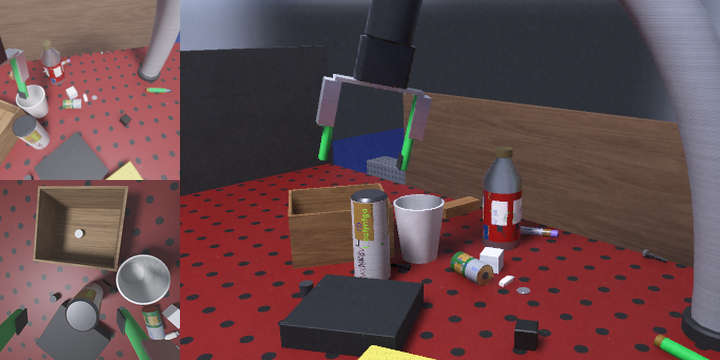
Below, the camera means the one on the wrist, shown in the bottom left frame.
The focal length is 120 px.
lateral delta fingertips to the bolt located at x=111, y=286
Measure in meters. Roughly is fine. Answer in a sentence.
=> The left/right gap between the gripper fingers and the bolt located at x=111, y=286 measures 0.08 meters to the right.
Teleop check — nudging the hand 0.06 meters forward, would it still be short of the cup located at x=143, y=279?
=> Yep
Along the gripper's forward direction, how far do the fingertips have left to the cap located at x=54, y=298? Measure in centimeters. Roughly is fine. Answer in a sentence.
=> Looking down the gripper's axis, the fingertips are behind the cap located at x=54, y=298 by 17 centimeters.
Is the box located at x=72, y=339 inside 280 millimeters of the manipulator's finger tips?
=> Yep
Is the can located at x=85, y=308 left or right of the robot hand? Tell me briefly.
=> The can located at x=85, y=308 lies to the gripper's right.
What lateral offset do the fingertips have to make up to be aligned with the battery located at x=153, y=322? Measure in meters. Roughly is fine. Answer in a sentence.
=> For the fingers to line up with the battery located at x=153, y=322, the hand should shift 0.16 meters to the right.
